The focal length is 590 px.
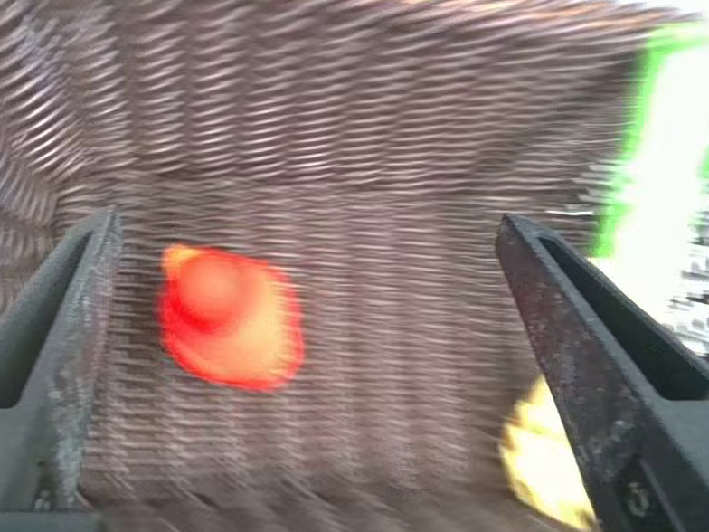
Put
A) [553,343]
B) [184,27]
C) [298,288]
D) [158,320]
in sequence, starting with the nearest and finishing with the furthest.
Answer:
[553,343], [184,27], [158,320], [298,288]

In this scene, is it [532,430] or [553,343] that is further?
[532,430]

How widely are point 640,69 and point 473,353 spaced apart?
0.122 meters

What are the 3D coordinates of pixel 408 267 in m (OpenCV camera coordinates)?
(0.022, 0.000, 0.258)

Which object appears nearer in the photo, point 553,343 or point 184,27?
point 553,343

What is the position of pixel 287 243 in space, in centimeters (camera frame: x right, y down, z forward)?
(-2.9, -0.9, 24.5)

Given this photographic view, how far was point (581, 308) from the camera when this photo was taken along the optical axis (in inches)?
3.81

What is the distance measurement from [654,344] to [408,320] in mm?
162

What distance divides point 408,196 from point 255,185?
0.225ft

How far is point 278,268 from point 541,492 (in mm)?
133

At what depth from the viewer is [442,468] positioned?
0.786ft

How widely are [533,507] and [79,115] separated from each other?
228 mm

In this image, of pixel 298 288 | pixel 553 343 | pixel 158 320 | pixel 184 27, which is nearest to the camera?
pixel 553 343

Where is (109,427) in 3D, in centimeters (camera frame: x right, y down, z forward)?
(-9.0, 6.0, 20.5)

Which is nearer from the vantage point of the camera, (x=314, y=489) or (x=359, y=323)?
(x=314, y=489)

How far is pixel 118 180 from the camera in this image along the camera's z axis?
0.230 metres

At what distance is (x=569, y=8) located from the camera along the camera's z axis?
7.50 inches

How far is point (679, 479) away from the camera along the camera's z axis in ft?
0.245

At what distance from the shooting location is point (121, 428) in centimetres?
20.7

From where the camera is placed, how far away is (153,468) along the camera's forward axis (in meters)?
0.207

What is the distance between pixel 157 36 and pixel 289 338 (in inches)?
4.85

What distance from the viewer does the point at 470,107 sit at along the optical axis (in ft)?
0.724

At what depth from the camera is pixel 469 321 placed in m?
0.259
